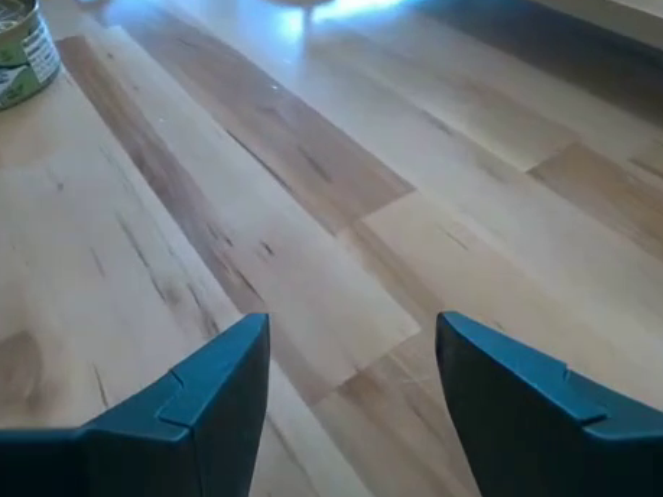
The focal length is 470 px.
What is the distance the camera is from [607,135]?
22.0 cm

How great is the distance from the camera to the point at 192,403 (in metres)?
0.06

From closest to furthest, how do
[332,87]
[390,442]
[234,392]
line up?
[234,392] < [390,442] < [332,87]

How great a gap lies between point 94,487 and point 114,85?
0.25 m

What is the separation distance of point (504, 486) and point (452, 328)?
30 millimetres

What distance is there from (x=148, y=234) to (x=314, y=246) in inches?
2.44

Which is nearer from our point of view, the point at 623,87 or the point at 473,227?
the point at 473,227

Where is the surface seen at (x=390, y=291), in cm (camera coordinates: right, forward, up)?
(2.0, 15.7, -1.4)

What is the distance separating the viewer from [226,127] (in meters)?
0.22

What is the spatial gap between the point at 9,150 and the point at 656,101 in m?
0.31

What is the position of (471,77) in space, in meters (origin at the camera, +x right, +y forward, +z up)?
(0.074, 0.253, 0.091)

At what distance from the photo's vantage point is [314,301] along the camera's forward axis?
0.504 feet

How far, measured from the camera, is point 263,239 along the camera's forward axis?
0.563 ft

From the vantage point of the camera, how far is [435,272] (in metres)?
0.16

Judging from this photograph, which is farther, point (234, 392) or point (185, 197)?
point (185, 197)

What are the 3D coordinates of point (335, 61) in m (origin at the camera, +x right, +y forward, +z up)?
(0.002, 0.263, 0.105)

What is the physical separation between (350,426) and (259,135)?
0.14 meters

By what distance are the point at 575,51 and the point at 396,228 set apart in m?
0.18

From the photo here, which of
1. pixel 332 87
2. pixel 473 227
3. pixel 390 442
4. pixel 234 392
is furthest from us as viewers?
pixel 332 87

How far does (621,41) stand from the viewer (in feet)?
0.87

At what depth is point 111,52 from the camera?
0.27m

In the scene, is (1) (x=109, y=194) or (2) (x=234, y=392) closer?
(2) (x=234, y=392)

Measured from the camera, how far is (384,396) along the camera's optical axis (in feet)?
0.43
